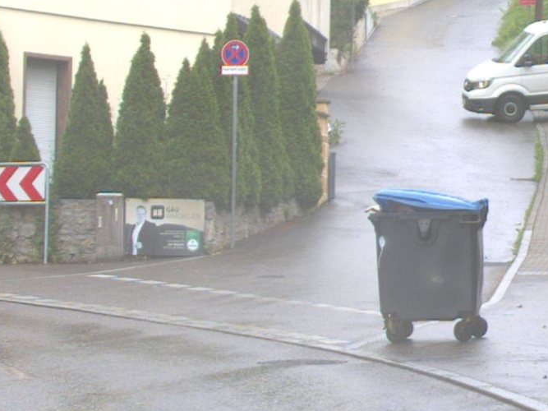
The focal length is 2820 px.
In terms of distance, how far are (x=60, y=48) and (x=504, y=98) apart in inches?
890

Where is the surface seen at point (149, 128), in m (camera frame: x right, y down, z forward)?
(-1.85, -1.14, 42.36)

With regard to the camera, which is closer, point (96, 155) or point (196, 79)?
point (96, 155)

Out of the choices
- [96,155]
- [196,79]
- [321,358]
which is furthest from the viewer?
[196,79]

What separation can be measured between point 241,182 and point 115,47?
9.37 ft

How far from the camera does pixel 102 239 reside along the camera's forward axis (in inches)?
1671

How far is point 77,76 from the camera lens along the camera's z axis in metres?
46.4

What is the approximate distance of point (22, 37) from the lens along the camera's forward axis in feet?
143

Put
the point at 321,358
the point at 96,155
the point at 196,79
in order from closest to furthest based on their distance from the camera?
the point at 321,358
the point at 96,155
the point at 196,79

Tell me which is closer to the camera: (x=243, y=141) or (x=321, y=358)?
(x=321, y=358)

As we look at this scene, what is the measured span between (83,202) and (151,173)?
1127 millimetres

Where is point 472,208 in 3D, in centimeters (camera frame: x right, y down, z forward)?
(180, 3, 2567)

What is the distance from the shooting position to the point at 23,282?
125ft

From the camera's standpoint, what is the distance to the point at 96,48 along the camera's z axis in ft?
152

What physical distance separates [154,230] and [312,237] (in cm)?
270

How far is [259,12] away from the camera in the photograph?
4393cm

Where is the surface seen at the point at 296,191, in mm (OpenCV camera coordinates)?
(350, -207, 44367)

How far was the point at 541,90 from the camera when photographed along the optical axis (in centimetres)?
6669

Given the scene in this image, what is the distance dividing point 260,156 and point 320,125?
3895 millimetres

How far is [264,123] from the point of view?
4345cm

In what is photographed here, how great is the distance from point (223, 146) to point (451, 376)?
66.2 feet

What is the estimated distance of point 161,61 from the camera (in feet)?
155
